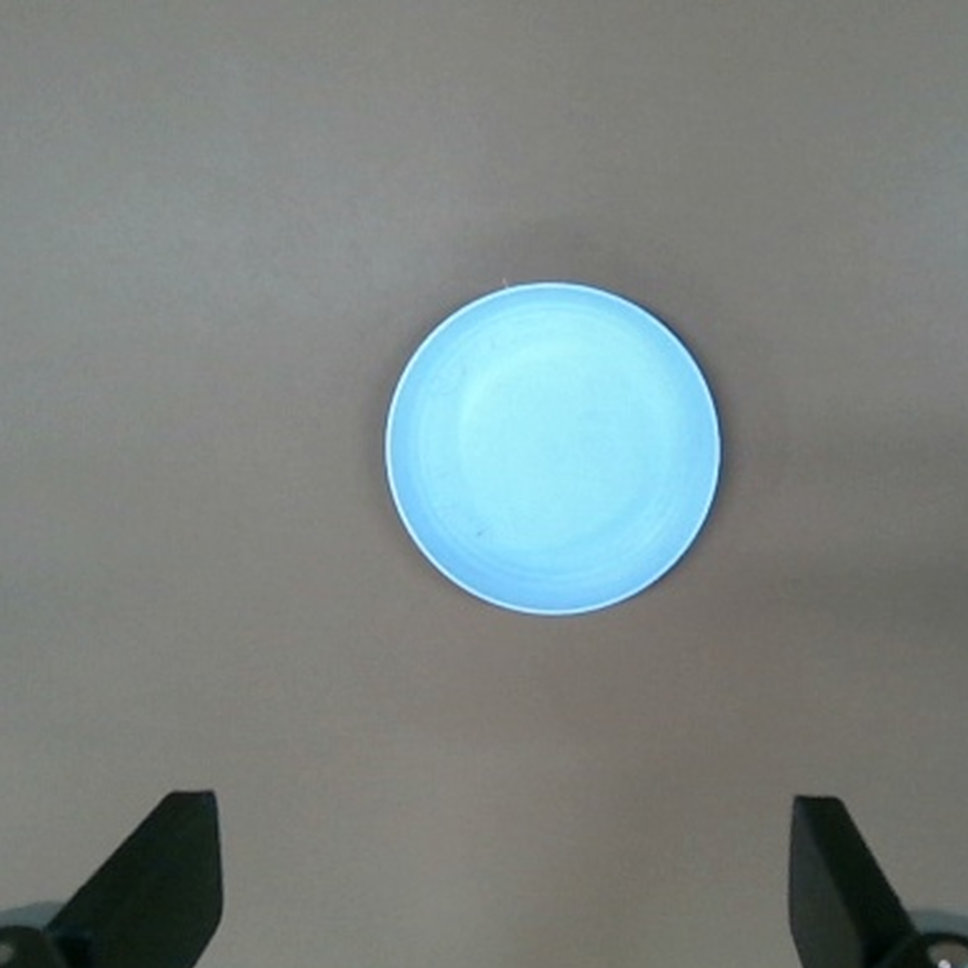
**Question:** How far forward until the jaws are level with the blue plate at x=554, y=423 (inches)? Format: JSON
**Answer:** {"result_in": 17.2}

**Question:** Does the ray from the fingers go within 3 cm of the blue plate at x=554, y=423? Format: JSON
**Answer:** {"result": false}

